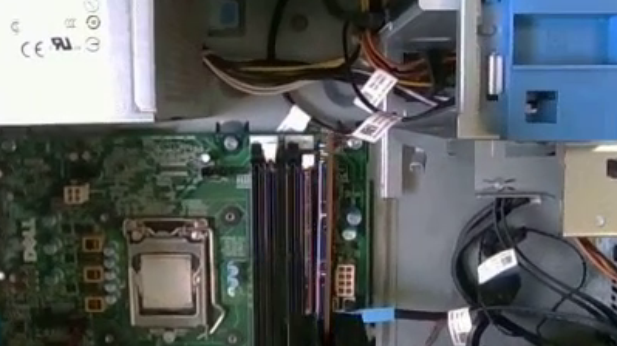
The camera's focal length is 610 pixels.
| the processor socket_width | 4.9 centimeters. |
